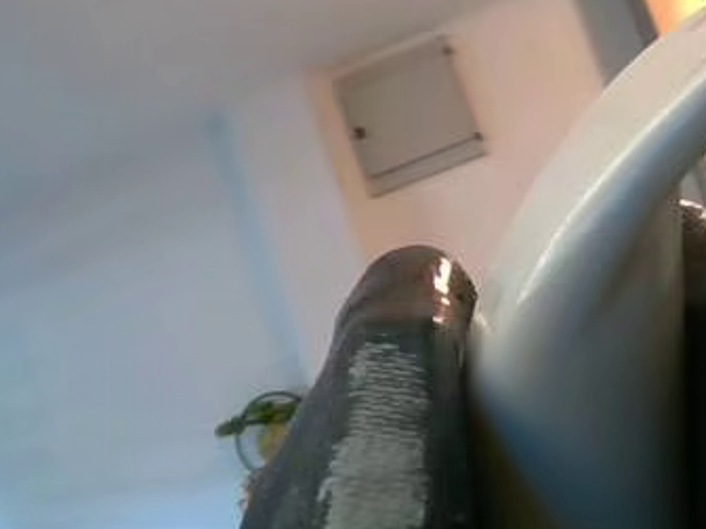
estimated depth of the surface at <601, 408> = 6 centimeters
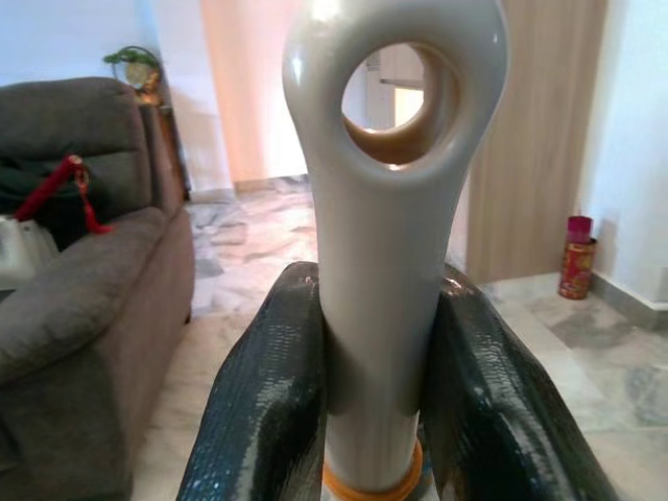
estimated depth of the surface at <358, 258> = 6 centimeters
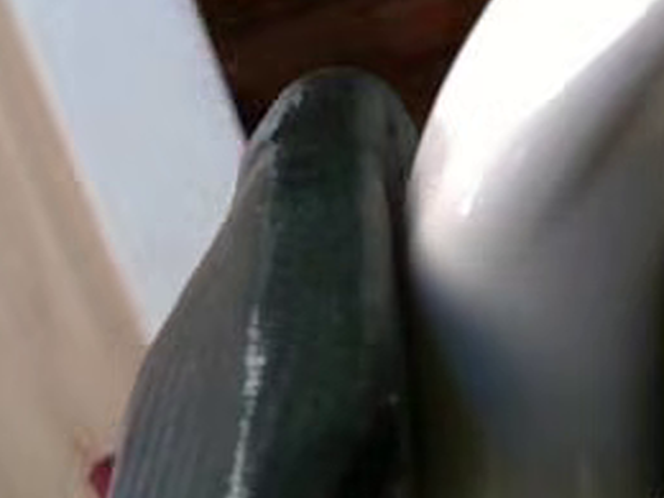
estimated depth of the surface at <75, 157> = 89 centimeters
